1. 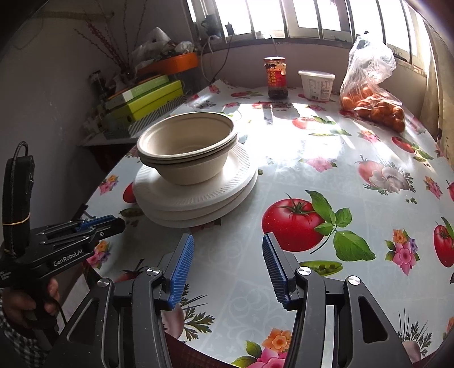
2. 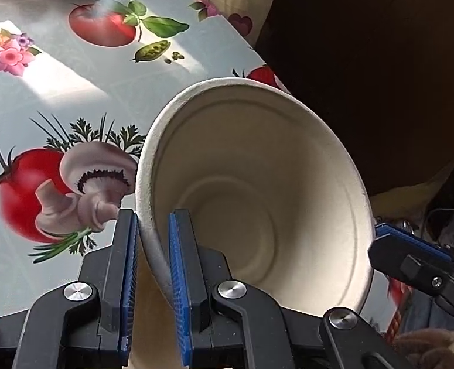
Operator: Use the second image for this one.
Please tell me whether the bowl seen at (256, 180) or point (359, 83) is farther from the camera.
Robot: point (359, 83)
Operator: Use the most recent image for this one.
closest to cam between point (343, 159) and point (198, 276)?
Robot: point (198, 276)
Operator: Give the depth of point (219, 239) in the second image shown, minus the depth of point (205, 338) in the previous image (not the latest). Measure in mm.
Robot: 83 mm
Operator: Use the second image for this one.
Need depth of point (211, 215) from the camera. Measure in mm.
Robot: approx. 188 mm
